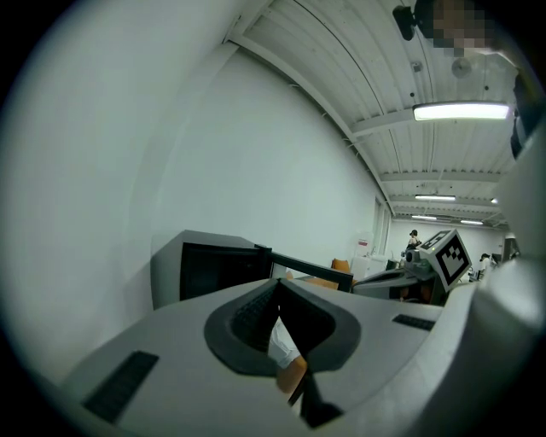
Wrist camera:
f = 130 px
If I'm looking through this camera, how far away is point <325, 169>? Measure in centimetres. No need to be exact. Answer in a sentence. Point <325, 169> lies at roughly 149cm from the camera.
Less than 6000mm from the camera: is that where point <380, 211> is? Yes.
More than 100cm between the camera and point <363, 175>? Yes.
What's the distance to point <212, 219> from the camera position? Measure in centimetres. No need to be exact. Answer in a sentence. The distance from the camera to point <212, 219> is 78cm.
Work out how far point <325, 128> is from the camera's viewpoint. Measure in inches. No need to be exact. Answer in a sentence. In camera coordinates, point <325, 128> has a depth of 58in.
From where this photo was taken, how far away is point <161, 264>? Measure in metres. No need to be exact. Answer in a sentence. The depth of point <161, 264> is 0.60m.
